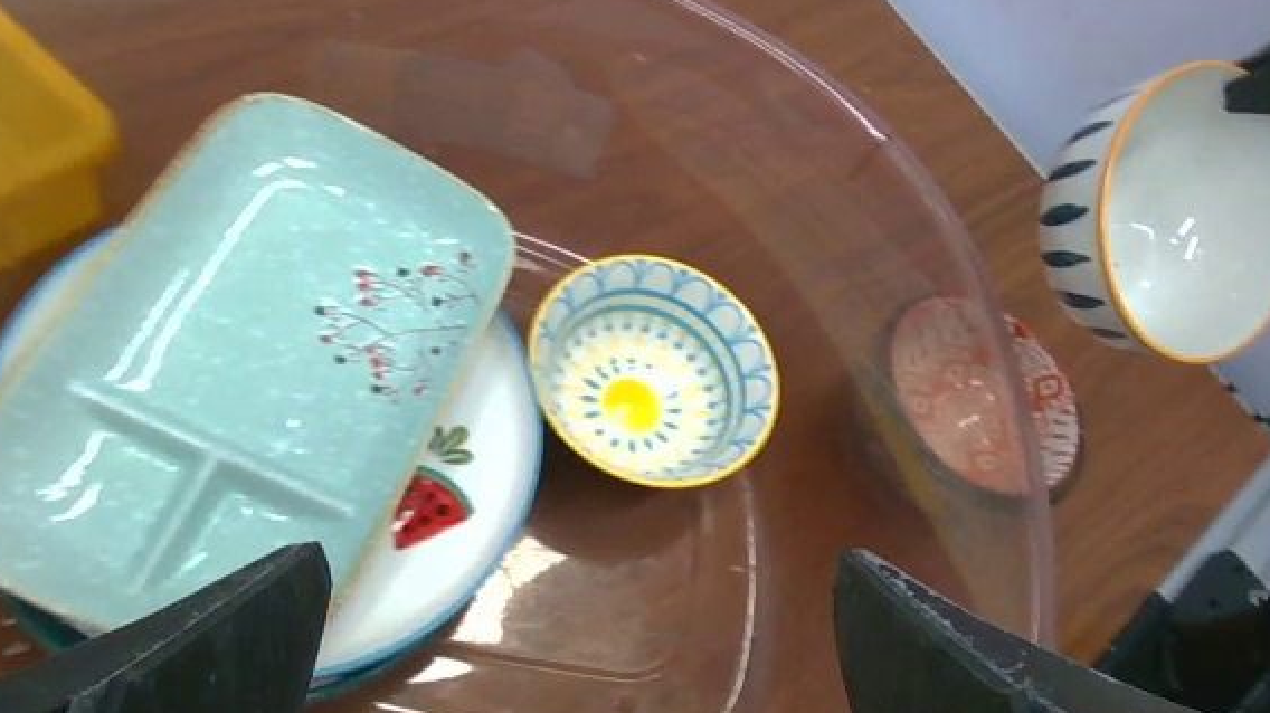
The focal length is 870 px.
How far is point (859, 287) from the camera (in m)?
0.416
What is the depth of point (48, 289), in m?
0.323
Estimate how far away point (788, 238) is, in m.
0.437
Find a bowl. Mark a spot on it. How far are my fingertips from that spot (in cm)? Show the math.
Where the fingertips would meet: pixel (576, 569), depth ≈ 14.8 cm
Bowl: pixel (1174, 195), depth ≈ 36.3 cm
Forward = object depth - fingertip depth = 36.3 - 14.8 = 21.5 cm
Right of the fingertips ≈ 24.0 cm
Down from the fingertips ≈ -12.1 cm
Total distance = √(forward² + right² + down²) = √(21.5² + 24.0² + (-12.1)²) = 34.4 cm
